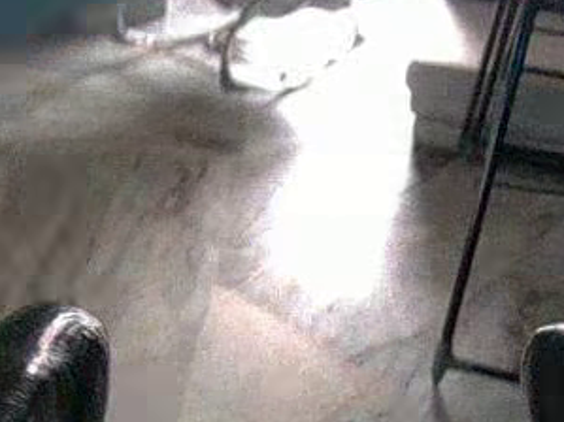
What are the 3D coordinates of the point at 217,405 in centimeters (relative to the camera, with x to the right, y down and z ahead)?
(-8.7, 26.5, 101.8)

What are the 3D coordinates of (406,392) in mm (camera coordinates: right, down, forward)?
(179, 262, 1082)

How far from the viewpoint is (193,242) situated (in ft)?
4.444

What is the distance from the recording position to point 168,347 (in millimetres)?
1111

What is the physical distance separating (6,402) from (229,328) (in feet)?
3.641

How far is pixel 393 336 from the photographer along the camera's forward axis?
46.85 inches

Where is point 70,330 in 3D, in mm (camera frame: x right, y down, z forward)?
(-24, 14, 88)

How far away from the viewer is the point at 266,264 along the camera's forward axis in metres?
1.321

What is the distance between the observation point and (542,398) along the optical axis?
0.320 ft

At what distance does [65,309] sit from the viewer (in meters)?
0.092

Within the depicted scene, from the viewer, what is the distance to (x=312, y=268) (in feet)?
4.343

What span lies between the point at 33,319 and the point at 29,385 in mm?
18

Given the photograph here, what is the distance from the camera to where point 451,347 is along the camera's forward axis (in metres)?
1.091

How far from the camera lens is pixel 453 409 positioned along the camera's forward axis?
3.485 feet
